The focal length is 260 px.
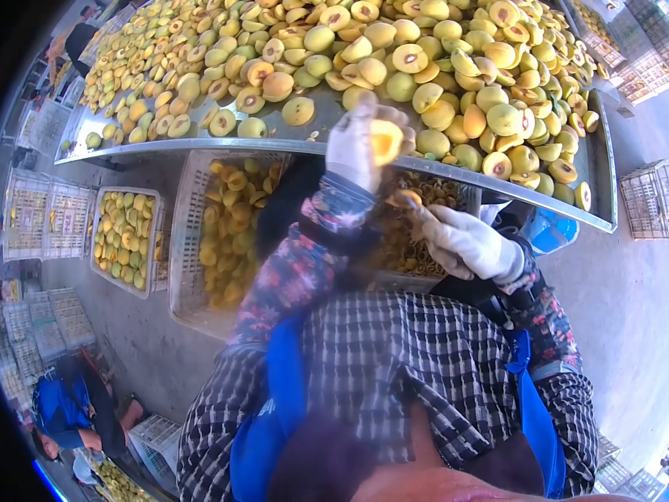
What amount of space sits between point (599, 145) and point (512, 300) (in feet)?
1.78

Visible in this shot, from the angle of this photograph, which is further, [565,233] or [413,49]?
[565,233]

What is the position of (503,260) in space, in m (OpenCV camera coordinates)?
(0.192, 0.010, 0.248)

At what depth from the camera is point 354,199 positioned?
276 millimetres

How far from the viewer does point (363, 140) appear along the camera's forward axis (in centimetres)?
24.8

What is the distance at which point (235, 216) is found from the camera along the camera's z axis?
745 mm

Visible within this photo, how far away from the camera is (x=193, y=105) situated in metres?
0.52

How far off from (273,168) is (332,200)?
1.720 ft

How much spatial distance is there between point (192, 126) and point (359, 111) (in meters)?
0.50

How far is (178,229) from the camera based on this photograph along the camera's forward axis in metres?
0.70

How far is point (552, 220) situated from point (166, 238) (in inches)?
52.09

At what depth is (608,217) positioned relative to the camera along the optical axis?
1.086 ft

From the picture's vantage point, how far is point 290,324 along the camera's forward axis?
0.932ft

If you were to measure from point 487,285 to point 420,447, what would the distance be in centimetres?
23.9

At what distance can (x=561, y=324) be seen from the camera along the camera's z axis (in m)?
0.24

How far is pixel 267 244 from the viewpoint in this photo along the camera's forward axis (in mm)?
462

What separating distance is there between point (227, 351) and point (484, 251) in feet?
1.00

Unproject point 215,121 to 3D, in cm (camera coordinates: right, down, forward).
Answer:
(-26.3, -27.0, 45.6)

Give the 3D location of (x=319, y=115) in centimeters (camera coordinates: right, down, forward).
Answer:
(-3.8, -26.6, 45.6)
